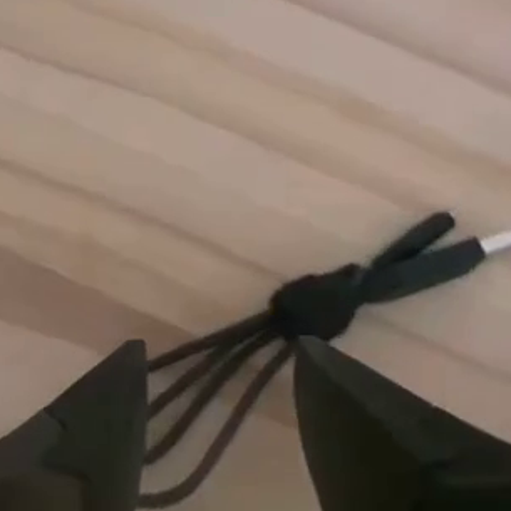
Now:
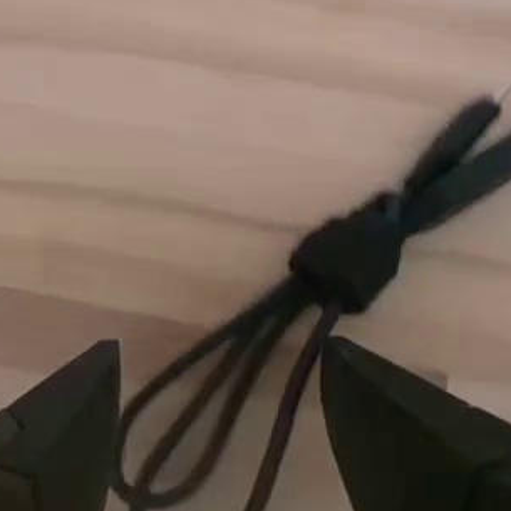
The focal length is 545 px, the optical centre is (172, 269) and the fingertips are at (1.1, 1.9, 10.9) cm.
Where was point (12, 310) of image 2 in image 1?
[47, 287]
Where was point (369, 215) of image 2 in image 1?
[338, 278]
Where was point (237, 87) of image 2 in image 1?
[256, 155]
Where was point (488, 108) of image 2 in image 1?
[446, 220]
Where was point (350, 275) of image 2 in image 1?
[312, 322]
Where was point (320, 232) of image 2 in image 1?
[298, 282]
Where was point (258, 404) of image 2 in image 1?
[219, 405]
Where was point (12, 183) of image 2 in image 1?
[70, 188]
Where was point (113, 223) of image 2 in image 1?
[139, 237]
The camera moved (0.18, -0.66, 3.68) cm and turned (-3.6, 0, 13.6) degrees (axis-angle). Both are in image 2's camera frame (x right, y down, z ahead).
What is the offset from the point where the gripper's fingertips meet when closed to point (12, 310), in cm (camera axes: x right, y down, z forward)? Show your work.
Same point in image 1: (47, 287)
Lens distortion: small
Without the rotation = (47, 287) rotated by (3.6, 0, -13.6) degrees = (51, 282)
Shift in x = 51 - 12 = 39 px
Pixels from centre = 51 - 172 = -121 px
Depth = (focal length × move right - pixels from centre × move ahead) / shift = (545 × 0.18 - (-121) × 3.68) / 39 = (98.1 - (-445.28)) / 39 = 543.38 / 39 = 13.9 cm
Right of the camera = (x - centre x) × depth / focal length = (12 - 172) × 13.9 / 545 = -4.1 cm
Down from the camera = (y - centre y) × depth / focal length = (310 - 269) × 13.9 / 545 = 1.0 cm
Offset = (right, down, depth) - fingertips = (-4.1, 1.0, 13.9) - (1.1, 1.9, 10.9) = (-5.2, -0.9, 3.0) cm
Between the fingers? no
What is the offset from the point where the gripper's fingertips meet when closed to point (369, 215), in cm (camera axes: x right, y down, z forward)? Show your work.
Same point in image 1: (338, 278)
Lens distortion: small
Without the rotation = (338, 278) rotated by (3.6, 0, -13.6) degrees = (332, 205)
Shift in x = 332 - 369 = -37 px
Pixels from centre = 332 - 172 = 160 px
Depth = (focal length × move right - pixels from centre × move ahead) / shift = (545 × 0.18 - 160 × 3.68) / (-37) = (98.1 - 588.8) / (-37) = -490.7 / (-37) = 13.3 cm
Right of the camera = (x - centre x) × depth / focal length = (369 - 172) × 13.3 / 545 = 4.8 cm
Down from the camera = (y - centre y) × depth / focal length = (215 - 269) × 13.3 / 545 = -1.3 cm
Offset = (right, down, depth) - fingertips = (4.8, -1.3, 13.3) - (1.1, 1.9, 10.9) = (3.7, -3.2, 2.4) cm
Between the fingers? no
